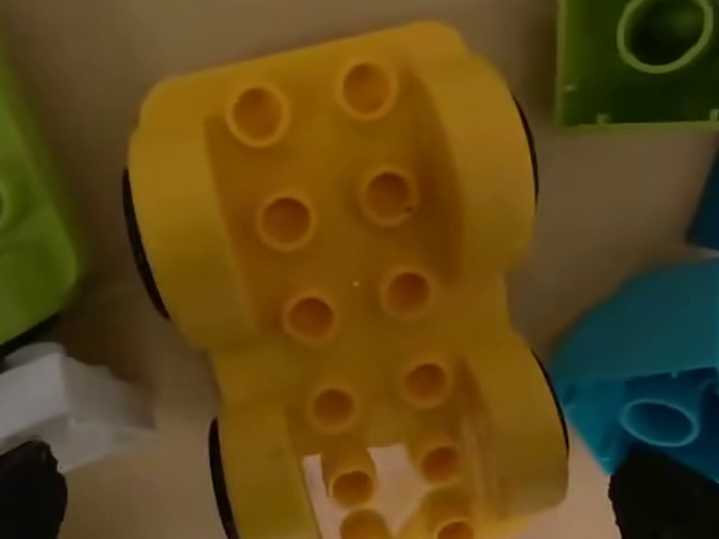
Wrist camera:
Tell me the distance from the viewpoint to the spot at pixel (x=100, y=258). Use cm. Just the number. 10.7
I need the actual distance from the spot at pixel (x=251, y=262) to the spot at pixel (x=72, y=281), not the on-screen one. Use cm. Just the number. 2.9
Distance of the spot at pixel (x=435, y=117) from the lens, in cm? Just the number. 8.2
